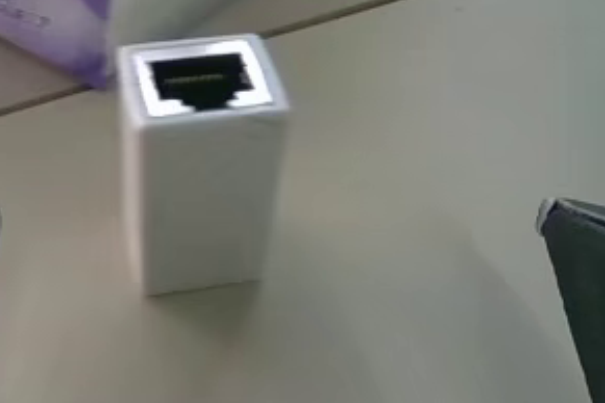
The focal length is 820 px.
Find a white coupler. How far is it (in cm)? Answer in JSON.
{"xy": [202, 163], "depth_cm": 11.1}
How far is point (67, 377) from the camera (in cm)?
11.3
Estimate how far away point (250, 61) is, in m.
0.113
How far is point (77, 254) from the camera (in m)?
0.127
